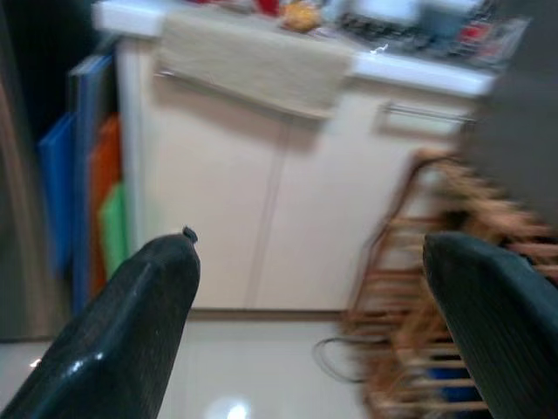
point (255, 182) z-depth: 76.6 cm.
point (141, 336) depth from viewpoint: 6.6 cm.
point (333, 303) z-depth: 104.1 cm.
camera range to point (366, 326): 103.3 cm.
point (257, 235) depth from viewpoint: 84.7 cm.
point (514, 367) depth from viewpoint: 6.6 cm.
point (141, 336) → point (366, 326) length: 105.4 cm.
